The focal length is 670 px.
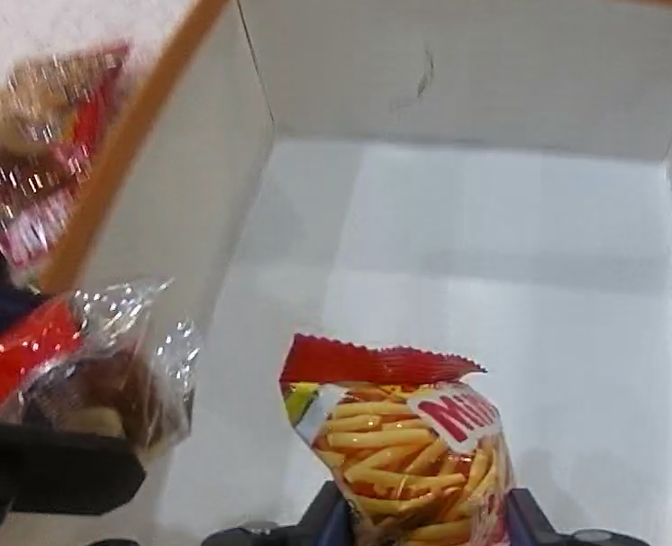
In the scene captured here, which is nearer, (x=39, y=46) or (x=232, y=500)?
(x=232, y=500)

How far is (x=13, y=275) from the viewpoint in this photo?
0.324 m

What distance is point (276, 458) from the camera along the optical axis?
26.7 centimetres

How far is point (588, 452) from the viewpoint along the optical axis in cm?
24.4

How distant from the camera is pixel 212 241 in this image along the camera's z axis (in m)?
0.304

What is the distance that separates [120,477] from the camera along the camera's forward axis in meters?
0.123

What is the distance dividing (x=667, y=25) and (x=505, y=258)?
12.8 cm

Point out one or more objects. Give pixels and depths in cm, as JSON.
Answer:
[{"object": "red fries-print packet", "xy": [422, 474], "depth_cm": 12.9}, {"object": "orange-rimmed white box", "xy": [467, 239], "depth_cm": 31.0}]

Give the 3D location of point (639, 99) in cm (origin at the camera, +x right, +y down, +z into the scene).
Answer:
(13.8, -8.4, 28.7)

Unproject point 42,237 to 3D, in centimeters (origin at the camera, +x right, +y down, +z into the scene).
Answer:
(-15.0, -2.1, 32.2)

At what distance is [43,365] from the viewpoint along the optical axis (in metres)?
0.125

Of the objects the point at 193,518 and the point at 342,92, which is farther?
the point at 342,92

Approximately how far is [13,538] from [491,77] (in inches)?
10.54

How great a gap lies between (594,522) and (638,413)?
50 mm

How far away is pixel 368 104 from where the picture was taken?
332mm

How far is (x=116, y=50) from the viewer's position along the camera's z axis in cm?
40.4

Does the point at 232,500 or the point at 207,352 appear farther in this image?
the point at 207,352
